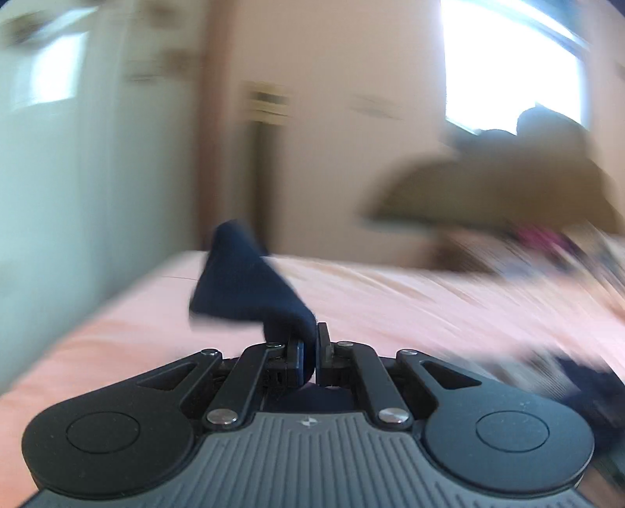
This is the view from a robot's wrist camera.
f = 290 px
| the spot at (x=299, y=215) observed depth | 130.3 cm |
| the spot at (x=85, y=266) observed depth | 54.1 cm |
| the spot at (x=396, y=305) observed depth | 44.1 cm |
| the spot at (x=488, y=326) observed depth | 38.4 cm |
